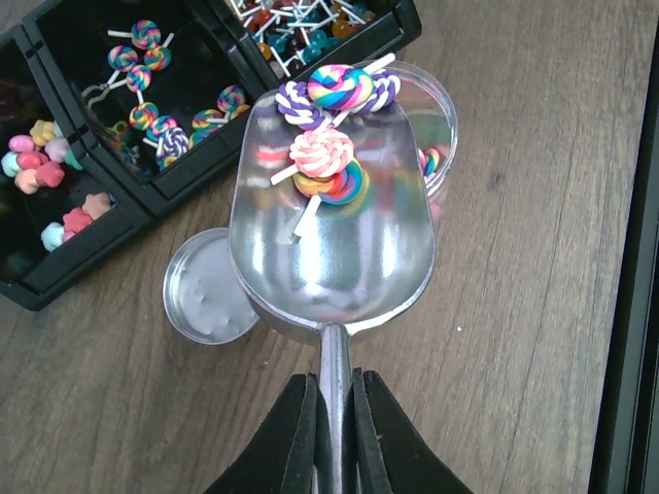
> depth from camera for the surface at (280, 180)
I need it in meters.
approx. 0.119 meters
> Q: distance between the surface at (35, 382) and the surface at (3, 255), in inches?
approx. 4.1 inches
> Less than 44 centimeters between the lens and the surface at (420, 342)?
yes
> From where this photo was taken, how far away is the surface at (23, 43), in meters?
approx. 0.298 meters
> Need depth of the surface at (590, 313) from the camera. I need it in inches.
approx. 10.2 inches
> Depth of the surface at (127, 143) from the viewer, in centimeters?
approx. 34.2 centimeters
